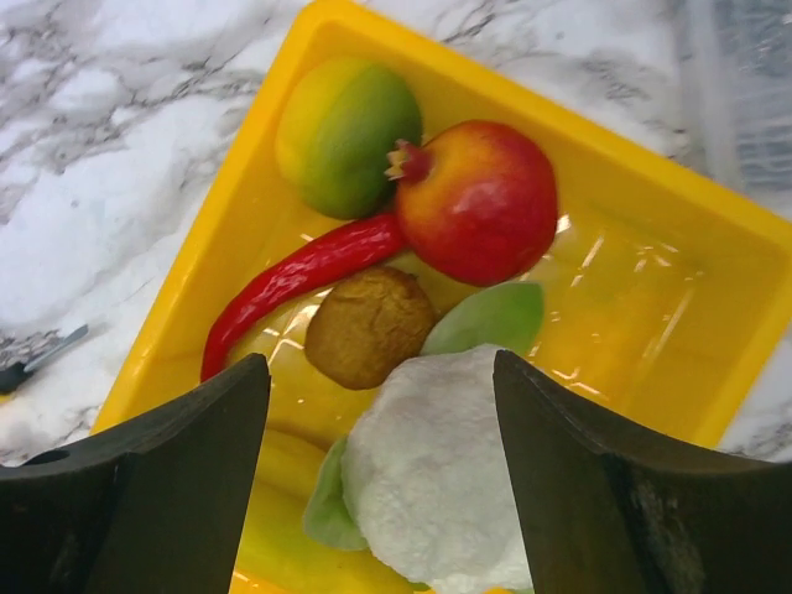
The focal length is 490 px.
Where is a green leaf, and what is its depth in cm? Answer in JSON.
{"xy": [501, 316], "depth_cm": 21.9}
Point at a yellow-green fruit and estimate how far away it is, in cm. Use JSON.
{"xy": [350, 108], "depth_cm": 20.2}
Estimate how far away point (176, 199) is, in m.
0.28
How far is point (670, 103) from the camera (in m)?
0.26
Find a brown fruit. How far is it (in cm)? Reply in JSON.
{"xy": [373, 322], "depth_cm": 22.9}
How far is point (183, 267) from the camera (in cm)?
21.8
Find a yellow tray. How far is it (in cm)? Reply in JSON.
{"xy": [663, 275], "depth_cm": 25.9}
